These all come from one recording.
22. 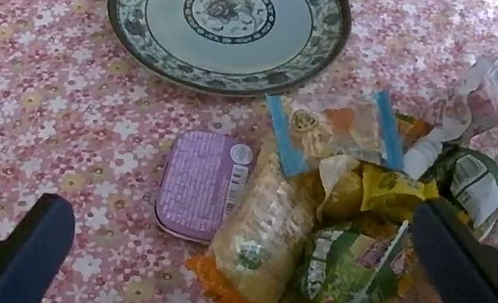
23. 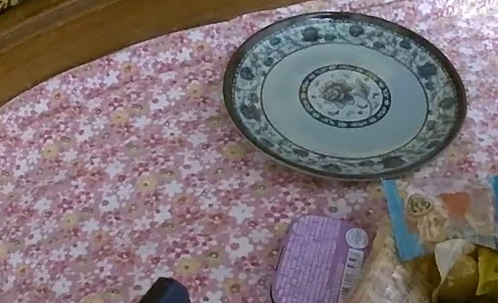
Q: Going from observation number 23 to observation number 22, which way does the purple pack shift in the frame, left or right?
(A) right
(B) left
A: (B)
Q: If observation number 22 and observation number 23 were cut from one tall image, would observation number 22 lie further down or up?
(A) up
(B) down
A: (B)
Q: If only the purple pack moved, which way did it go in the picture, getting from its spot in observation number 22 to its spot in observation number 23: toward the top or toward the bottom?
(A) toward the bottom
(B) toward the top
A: (A)
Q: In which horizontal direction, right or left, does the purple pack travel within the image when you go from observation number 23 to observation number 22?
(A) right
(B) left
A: (B)
